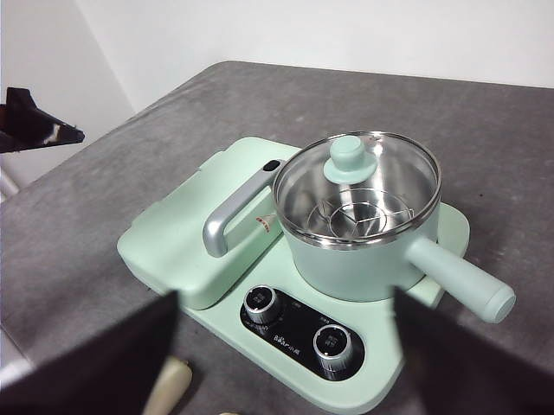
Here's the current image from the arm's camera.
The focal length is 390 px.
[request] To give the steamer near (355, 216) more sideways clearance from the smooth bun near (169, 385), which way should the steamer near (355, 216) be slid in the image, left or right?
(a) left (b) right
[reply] b
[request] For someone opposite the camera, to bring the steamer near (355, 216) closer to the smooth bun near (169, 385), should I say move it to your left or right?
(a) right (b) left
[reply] a
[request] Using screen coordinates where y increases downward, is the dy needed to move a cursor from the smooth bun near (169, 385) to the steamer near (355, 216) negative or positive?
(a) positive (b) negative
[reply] b
